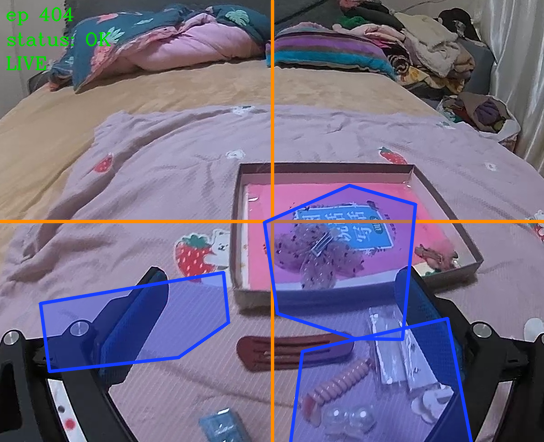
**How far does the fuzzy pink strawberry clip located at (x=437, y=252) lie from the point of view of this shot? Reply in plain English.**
The fuzzy pink strawberry clip located at (x=437, y=252) sits 30.3 centimeters from the camera.

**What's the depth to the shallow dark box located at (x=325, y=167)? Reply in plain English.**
The photo places the shallow dark box located at (x=325, y=167) at a depth of 43.4 centimeters.

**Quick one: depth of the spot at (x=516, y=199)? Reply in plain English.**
From the viewpoint of this photo, the spot at (x=516, y=199) is 41.4 centimeters away.

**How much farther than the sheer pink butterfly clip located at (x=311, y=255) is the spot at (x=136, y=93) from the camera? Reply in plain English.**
From the camera, the spot at (x=136, y=93) is more distant than the sheer pink butterfly clip located at (x=311, y=255) by 53.1 centimeters.

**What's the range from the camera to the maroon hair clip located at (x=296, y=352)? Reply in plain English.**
The camera's distance to the maroon hair clip located at (x=296, y=352) comes out to 23.9 centimeters.

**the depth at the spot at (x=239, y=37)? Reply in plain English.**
From the lens, the spot at (x=239, y=37) is about 106.6 centimeters away.

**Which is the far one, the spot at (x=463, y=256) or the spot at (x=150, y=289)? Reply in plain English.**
Of the pair the spot at (x=463, y=256) and the spot at (x=150, y=289), the one farther out is the spot at (x=463, y=256).

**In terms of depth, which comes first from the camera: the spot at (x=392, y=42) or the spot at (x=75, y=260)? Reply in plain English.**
For the spot at (x=392, y=42) versus the spot at (x=75, y=260), closer to the camera is the spot at (x=75, y=260).

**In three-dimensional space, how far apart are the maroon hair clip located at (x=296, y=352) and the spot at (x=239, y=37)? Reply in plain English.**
The straight-line distance between the maroon hair clip located at (x=296, y=352) and the spot at (x=239, y=37) is 127.1 centimeters.

